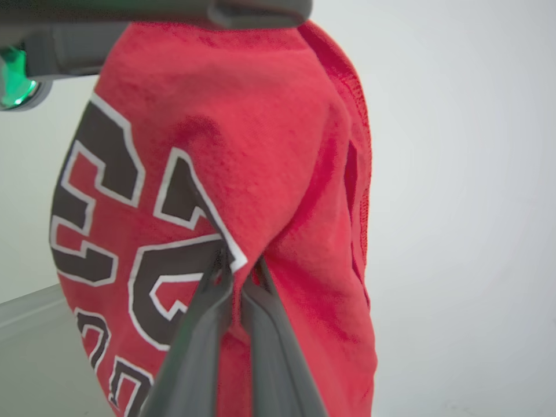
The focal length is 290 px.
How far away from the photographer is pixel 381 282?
594 millimetres

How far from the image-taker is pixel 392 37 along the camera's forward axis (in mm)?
530

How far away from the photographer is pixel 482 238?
0.502 metres

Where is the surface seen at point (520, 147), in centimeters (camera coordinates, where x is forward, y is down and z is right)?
(46.3, -9.1, 36.2)

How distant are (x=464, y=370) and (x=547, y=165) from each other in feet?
1.240

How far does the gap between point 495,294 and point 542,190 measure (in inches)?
7.06

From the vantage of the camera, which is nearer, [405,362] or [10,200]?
[10,200]

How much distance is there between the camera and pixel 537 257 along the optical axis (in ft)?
1.529

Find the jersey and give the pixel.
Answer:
(219, 144)

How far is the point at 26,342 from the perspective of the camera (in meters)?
0.607

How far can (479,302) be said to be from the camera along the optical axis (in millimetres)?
513

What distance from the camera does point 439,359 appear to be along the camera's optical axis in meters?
0.556

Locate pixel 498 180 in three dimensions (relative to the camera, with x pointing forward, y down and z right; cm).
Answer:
(48.2, -4.2, 34.4)

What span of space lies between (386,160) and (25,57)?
0.553 meters

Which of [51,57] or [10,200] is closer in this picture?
[51,57]

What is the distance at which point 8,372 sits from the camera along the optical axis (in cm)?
54.9

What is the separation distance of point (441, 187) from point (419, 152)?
0.236ft

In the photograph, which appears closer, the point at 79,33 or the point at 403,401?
the point at 79,33
